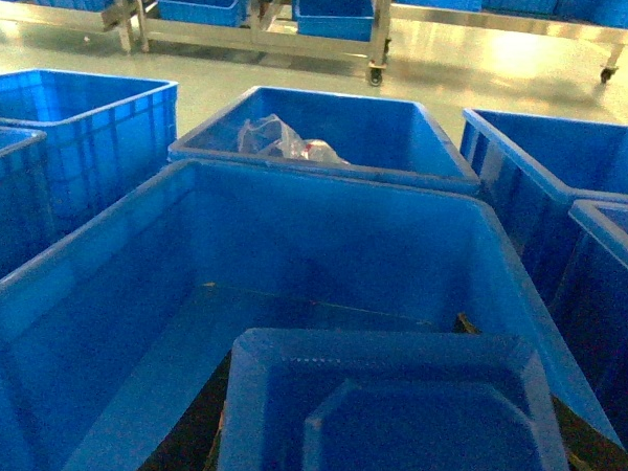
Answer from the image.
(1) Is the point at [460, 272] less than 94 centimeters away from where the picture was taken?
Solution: yes
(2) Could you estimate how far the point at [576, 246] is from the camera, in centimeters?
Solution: 42.0 centimeters
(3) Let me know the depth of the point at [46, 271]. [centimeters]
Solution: 26.0 centimeters
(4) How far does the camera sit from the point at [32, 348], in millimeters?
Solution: 255 millimeters
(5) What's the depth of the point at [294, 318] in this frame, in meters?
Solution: 0.471 meters
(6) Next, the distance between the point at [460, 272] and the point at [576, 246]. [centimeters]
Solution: 12.1 centimeters
